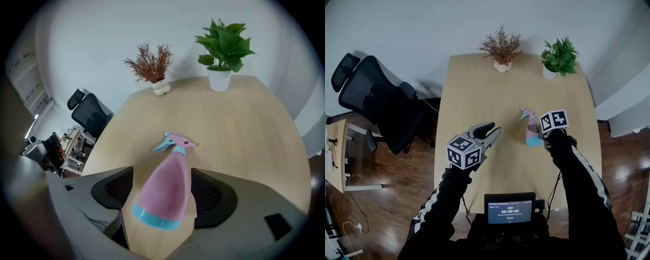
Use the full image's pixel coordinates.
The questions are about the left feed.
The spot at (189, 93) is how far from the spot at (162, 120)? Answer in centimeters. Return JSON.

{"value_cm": 19.8}

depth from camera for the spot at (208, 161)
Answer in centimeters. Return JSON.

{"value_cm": 15.8}

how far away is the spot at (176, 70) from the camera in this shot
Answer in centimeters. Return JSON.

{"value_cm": 44.4}

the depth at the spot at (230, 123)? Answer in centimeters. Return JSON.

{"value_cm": 18.4}

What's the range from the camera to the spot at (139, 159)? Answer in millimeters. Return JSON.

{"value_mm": 245}

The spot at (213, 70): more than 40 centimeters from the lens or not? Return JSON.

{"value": false}

